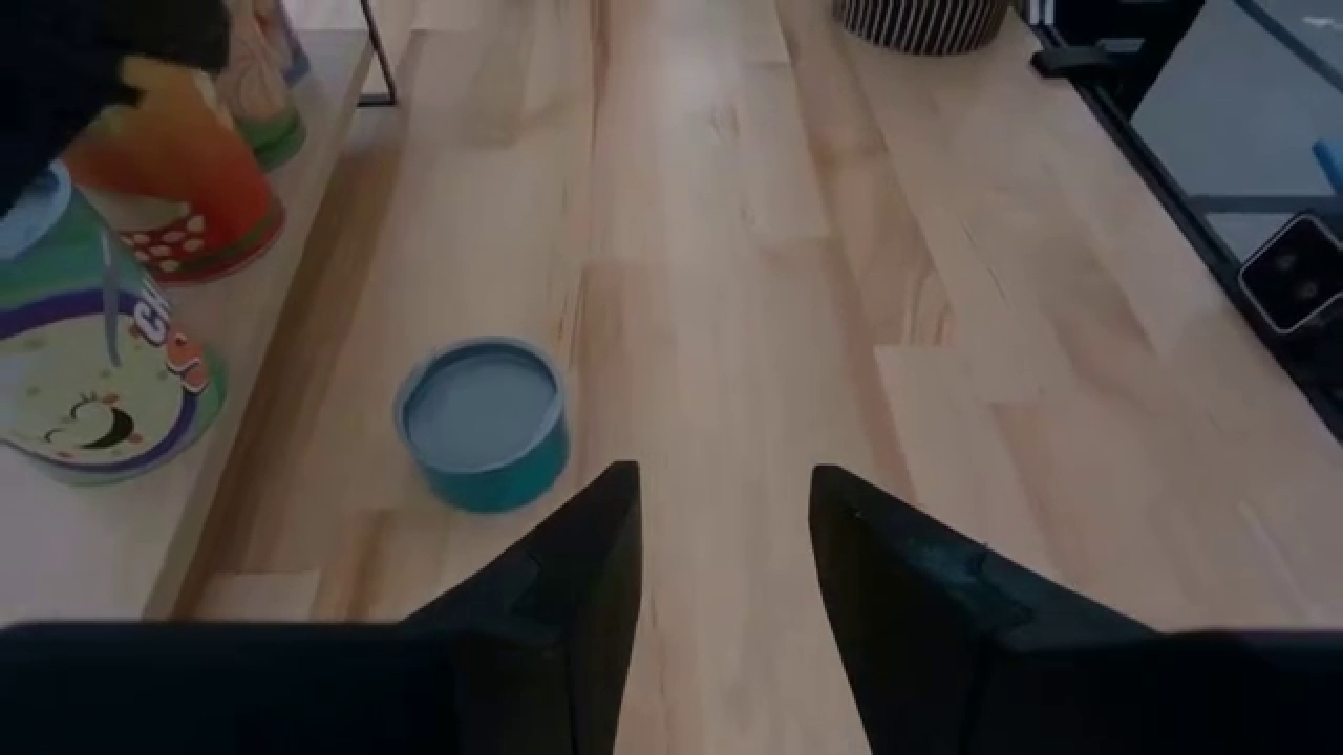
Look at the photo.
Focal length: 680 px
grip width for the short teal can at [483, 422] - 59 mm
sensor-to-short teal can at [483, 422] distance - 258 mm
